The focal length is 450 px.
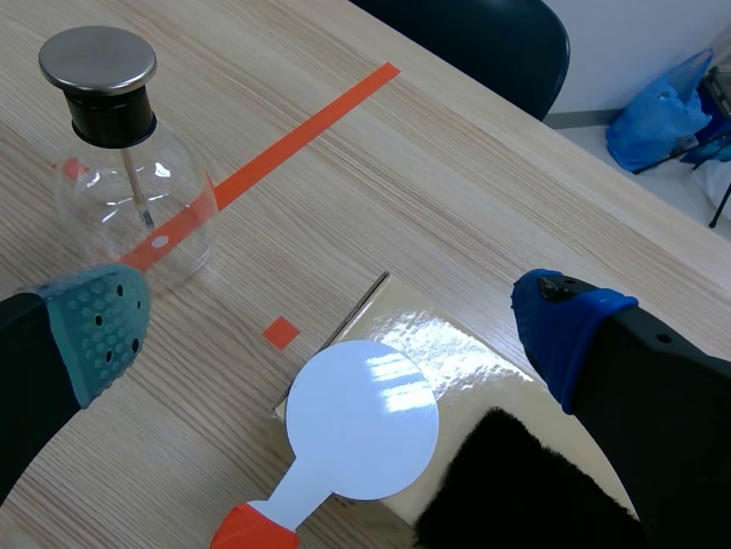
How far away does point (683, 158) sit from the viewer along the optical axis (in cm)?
171.5

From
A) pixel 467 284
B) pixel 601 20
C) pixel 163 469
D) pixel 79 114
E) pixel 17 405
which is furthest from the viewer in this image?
pixel 601 20

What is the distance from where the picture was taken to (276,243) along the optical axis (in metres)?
0.36

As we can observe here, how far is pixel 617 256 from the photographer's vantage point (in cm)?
43.1

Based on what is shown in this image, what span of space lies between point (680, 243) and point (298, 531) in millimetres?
456

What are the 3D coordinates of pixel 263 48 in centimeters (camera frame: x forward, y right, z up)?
(47.4, -11.7, 23.9)

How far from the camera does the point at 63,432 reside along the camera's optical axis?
26.0 centimetres

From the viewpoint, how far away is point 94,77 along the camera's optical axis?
7.87 inches

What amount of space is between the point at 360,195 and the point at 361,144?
2.49 inches

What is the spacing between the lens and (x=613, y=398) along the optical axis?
8.3 centimetres

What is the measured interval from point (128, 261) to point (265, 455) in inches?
5.81

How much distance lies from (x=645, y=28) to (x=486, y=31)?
117.7 centimetres

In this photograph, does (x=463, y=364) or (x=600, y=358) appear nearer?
(x=600, y=358)

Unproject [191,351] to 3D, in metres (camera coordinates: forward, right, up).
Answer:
(0.300, -0.122, -0.054)

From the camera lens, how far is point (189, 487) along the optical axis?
0.26 meters

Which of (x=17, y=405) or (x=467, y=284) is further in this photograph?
(x=467, y=284)

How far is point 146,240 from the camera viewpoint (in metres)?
0.26

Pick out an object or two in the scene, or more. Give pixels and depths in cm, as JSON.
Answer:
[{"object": "black fur", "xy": [525, 493], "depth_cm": 19.1}, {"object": "cardboard box", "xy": [457, 349], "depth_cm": 22.6}]
